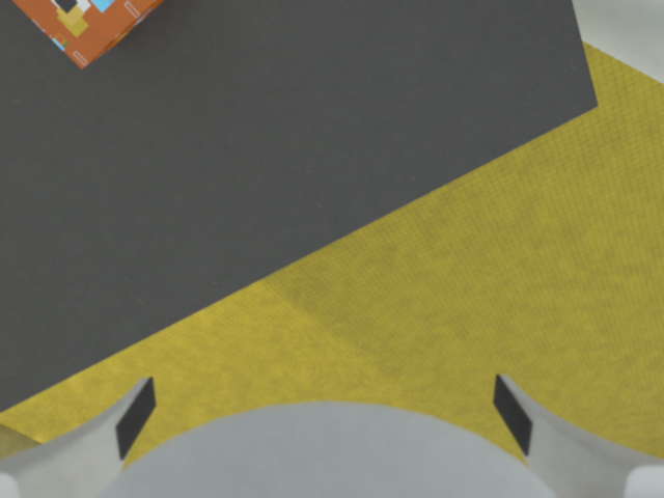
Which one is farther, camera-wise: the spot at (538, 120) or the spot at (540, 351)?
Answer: The spot at (540, 351)
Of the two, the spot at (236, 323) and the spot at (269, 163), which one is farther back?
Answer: The spot at (236, 323)
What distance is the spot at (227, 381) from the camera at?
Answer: Around 2.00 metres
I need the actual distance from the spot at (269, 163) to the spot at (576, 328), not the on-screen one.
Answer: Around 1.80 metres
